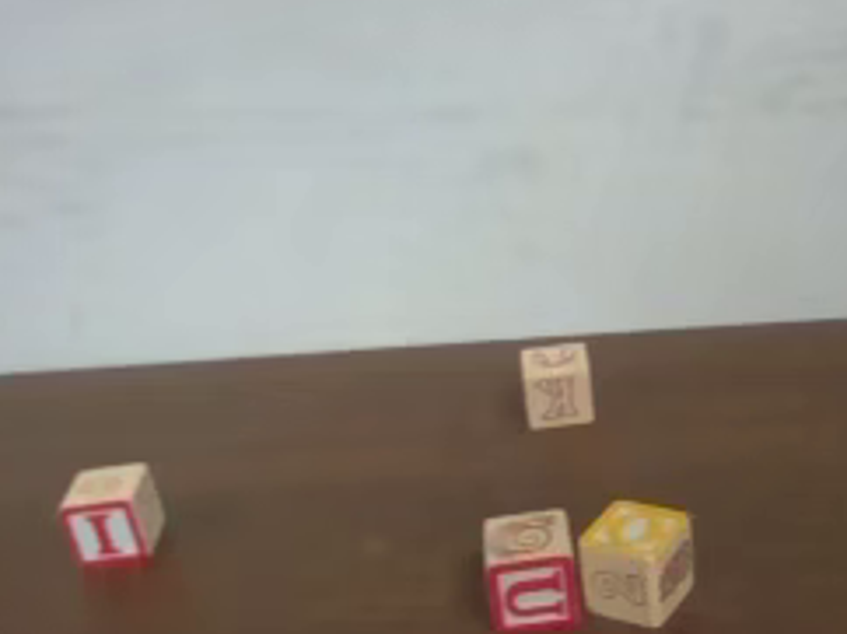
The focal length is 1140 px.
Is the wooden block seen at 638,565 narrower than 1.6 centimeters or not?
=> Nope
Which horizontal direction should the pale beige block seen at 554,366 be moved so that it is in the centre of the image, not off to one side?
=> left
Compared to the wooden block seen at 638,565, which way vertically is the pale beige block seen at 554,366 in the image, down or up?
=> up
